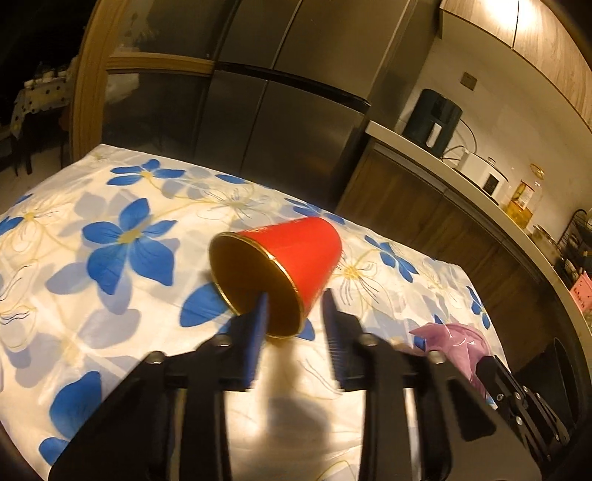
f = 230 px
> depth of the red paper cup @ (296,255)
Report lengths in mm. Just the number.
127
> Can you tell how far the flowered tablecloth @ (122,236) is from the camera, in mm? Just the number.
152
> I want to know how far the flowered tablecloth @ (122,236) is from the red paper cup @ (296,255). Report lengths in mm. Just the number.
147
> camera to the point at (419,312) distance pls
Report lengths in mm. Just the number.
218
